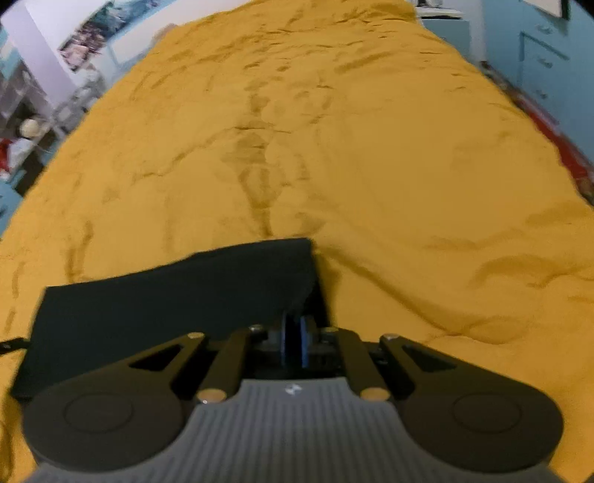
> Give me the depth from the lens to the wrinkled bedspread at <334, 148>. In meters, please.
0.282 m.
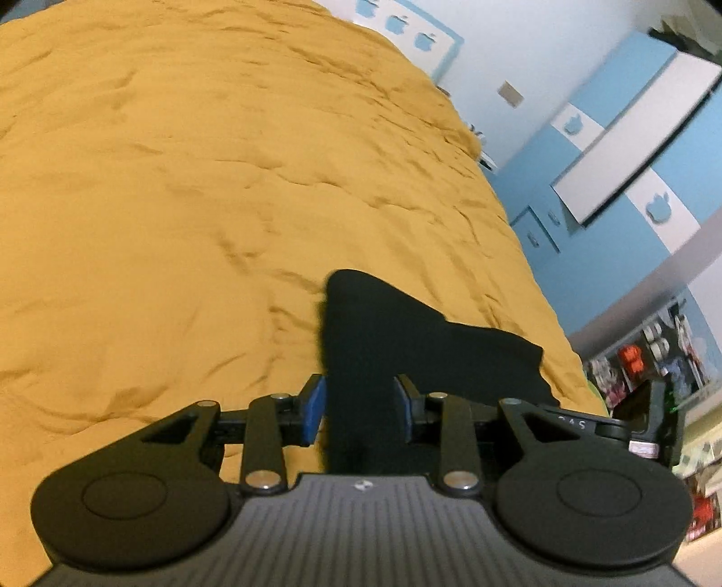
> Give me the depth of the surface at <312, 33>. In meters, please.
0.854 m.
